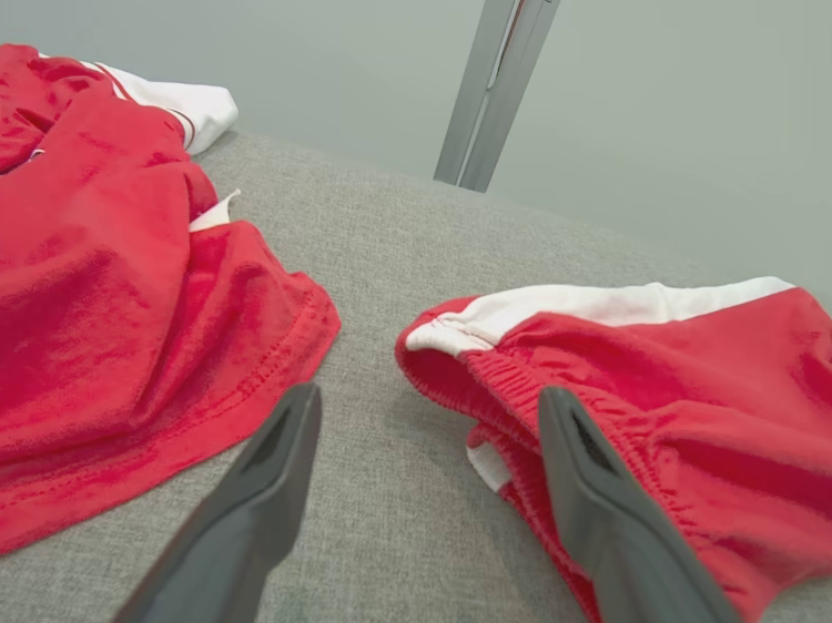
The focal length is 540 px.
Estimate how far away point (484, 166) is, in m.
0.705
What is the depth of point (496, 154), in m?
0.695
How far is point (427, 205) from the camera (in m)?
0.338
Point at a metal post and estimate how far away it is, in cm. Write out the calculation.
Position in the image: (496, 81)
Edges: (464, 75), (523, 94)
Span in the image = √((523 - 464)² + (94 - 75)²) = 62 px
Real span ≈ 7.5 cm
Distance = focal length · real span / span in the image = 540 · 7.5 / 62 = 65.3 cm
